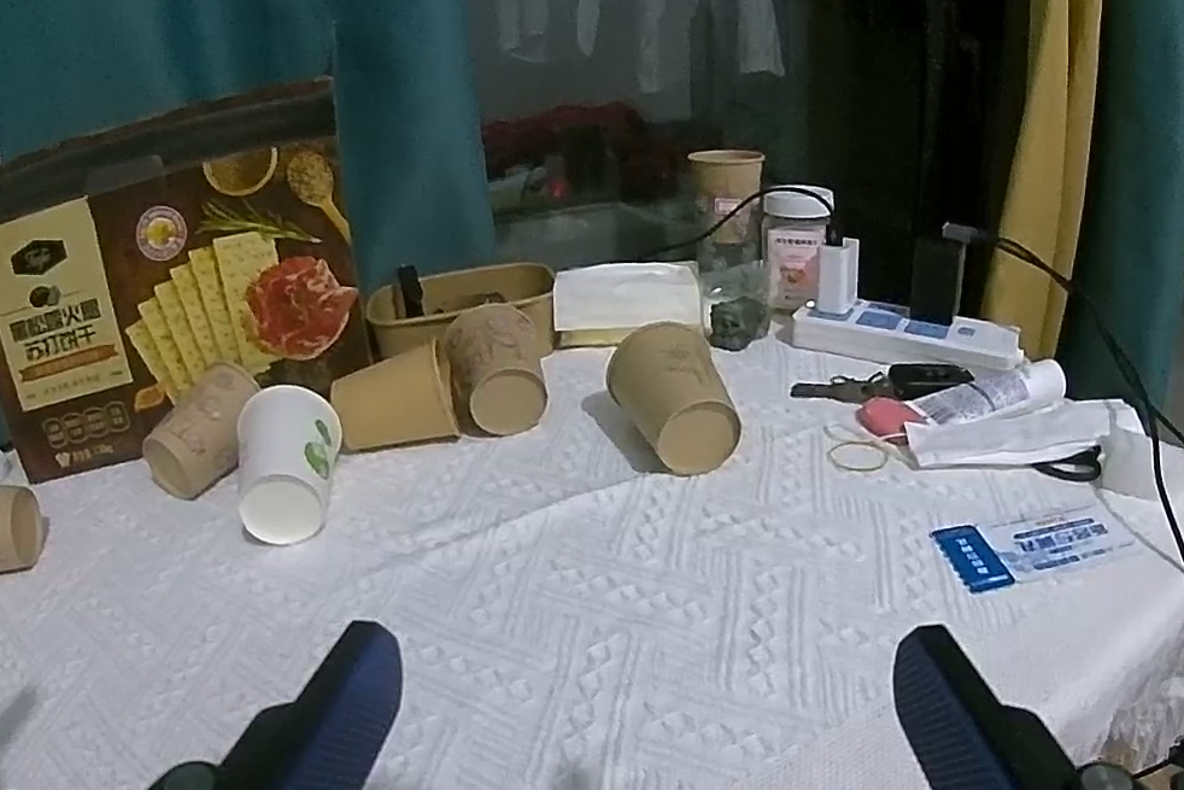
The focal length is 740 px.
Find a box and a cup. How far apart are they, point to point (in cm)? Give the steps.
Box: at (139, 255), depth: about 44.0 cm
Cup: at (662, 375), depth: about 45.0 cm
Gap across the image: about 39.3 cm
Depth gap = 45.0 - 44.0 = 1.0 cm
Straight-line distance = sqrt(gap across the image^2 + depth gap^2) = sqrt(39.3^2 + 1.0^2) = 39.3 cm
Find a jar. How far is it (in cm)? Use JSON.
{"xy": [796, 211], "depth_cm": 64.0}
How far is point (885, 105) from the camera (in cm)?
108.1
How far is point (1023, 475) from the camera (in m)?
0.429
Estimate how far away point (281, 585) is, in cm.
37.0
